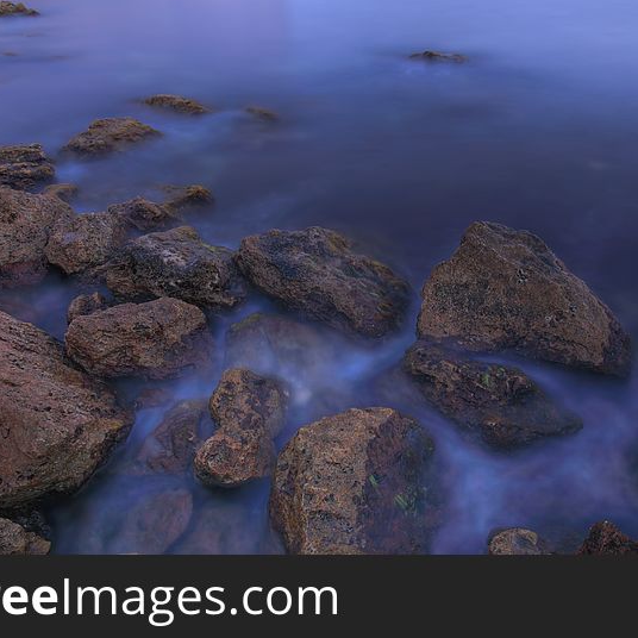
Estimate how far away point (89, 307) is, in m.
5.145
